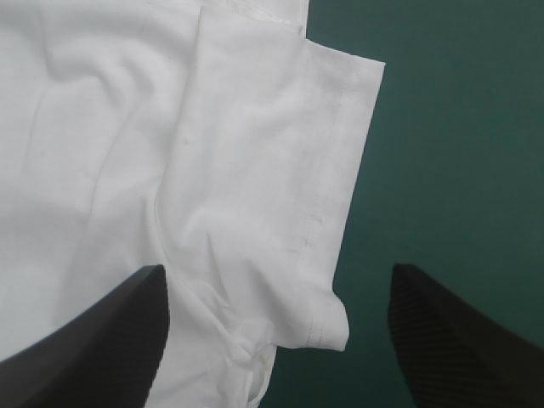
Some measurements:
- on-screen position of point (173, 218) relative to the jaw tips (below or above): above
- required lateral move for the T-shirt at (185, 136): left
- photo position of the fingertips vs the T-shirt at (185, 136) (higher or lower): lower
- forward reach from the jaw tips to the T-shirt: 146 mm
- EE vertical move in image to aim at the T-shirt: up
